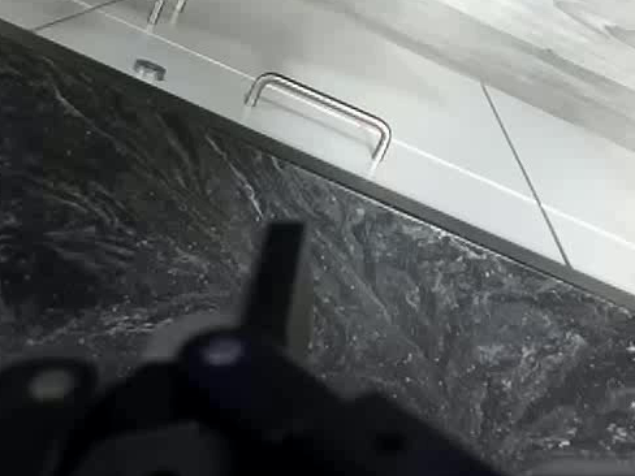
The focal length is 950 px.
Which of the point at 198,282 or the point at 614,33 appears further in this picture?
the point at 198,282

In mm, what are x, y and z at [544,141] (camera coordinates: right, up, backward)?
(136, 58, -560)

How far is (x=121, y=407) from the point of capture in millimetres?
116

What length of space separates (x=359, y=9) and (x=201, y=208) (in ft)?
0.51

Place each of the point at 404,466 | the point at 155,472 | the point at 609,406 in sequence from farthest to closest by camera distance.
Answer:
the point at 609,406
the point at 155,472
the point at 404,466

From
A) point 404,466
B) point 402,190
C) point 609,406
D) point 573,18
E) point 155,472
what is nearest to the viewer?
point 404,466

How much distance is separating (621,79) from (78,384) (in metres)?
0.49

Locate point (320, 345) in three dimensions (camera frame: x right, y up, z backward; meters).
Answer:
(0.003, -0.067, -0.613)

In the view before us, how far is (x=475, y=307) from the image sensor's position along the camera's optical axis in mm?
599

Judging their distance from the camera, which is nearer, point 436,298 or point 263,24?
point 263,24

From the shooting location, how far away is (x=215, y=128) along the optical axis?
0.57 metres

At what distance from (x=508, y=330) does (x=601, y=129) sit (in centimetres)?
14.1

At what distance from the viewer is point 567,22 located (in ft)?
1.75

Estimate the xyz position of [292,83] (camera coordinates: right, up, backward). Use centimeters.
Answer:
(-1.5, 9.1, -55.7)

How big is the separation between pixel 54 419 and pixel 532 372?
53.6 cm

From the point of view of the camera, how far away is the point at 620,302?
592 millimetres

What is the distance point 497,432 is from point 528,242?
131 millimetres

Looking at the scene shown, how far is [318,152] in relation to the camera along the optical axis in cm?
57.2

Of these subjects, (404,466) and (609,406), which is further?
(609,406)

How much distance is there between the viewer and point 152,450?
4.56 inches

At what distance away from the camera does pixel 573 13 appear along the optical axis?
1.746ft

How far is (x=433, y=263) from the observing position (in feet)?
1.94

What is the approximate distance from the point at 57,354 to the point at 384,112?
0.26 meters
